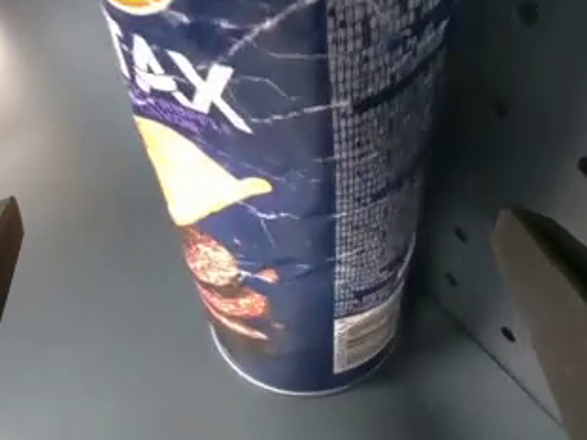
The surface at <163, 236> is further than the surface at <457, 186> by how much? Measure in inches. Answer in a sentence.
Depth-wise, the surface at <163, 236> exceeds the surface at <457, 186> by 2.9 inches.

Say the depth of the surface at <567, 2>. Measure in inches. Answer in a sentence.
The z-distance from the camera to the surface at <567, 2> is 4.7 inches.

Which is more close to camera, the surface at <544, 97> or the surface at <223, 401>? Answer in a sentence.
For the surface at <544, 97> versus the surface at <223, 401>, closer to the camera is the surface at <544, 97>.

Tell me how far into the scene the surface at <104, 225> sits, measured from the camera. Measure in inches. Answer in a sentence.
The surface at <104, 225> appears at a camera distance of 10.1 inches.

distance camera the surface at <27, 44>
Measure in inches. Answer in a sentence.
In this image, the depth of the surface at <27, 44> is roughly 13.3 inches.

